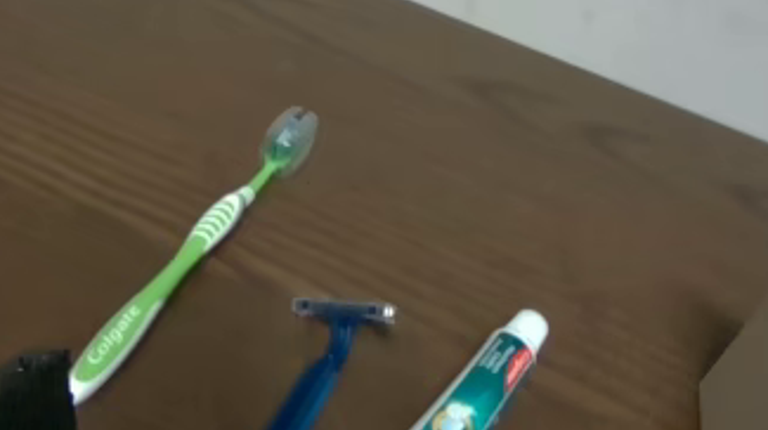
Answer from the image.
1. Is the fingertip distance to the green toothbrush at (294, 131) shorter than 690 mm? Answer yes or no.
Yes.
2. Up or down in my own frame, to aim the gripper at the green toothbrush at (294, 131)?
Down.
